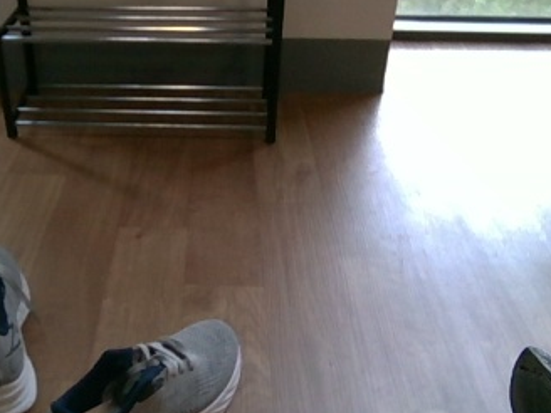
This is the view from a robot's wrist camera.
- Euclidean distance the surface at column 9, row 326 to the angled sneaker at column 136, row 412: 18 cm
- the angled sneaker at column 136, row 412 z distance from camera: 62 cm
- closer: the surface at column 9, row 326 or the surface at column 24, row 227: the surface at column 9, row 326
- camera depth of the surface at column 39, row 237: 95 cm
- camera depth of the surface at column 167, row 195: 106 cm
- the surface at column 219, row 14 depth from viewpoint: 134 cm
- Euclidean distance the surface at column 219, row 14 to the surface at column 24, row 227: 62 cm
